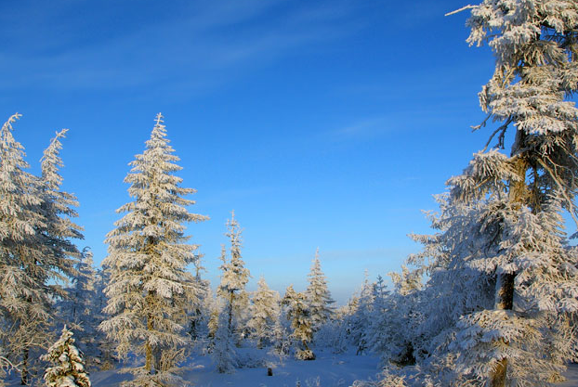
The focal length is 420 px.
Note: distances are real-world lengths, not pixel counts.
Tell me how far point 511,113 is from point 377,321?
23.2 m

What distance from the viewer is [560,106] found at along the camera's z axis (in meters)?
10.3

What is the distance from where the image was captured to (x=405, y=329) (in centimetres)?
2457

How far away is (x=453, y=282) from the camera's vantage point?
13684 mm

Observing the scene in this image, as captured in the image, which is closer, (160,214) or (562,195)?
(562,195)

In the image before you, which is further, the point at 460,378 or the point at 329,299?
the point at 329,299

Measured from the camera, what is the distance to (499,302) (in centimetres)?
1205

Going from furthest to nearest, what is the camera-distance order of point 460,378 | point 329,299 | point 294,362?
1. point 329,299
2. point 294,362
3. point 460,378

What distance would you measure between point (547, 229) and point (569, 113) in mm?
3015

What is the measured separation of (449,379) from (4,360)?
61.1 ft

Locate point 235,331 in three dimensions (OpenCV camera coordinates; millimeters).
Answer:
(-5615, 14548, 44866)

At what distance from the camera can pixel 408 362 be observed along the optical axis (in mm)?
25968

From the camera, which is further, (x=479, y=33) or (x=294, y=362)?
(x=294, y=362)

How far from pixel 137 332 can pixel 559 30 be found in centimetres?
2142

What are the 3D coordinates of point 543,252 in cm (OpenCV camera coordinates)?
(646, 151, 1080)

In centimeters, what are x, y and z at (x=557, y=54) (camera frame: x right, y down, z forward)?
(717, -373, 1125)

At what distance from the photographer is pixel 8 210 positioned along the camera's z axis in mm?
20243

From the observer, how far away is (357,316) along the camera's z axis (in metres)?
55.4

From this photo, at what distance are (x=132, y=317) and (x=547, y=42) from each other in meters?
21.0

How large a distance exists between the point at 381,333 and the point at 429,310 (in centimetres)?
1596

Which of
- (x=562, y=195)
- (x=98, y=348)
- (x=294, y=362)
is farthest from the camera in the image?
(x=294, y=362)

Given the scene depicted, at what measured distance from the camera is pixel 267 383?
82.6ft

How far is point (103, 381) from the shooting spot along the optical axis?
991 inches
